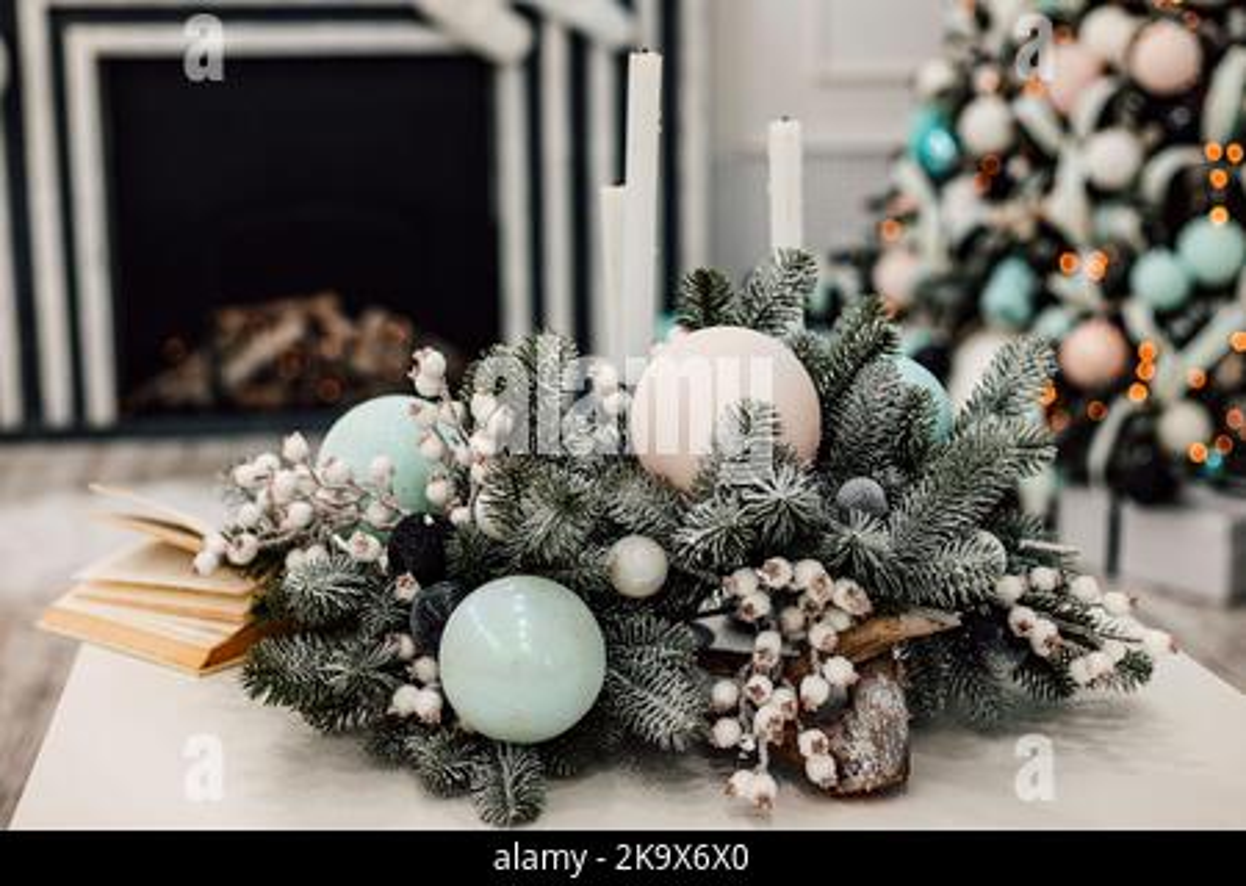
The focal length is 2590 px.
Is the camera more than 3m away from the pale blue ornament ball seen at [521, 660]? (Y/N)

N

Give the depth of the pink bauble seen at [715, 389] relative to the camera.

1.64m

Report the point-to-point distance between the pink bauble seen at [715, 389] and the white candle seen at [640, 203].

0.15m

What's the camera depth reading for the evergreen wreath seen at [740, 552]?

1.59m

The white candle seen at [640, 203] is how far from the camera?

1.70m

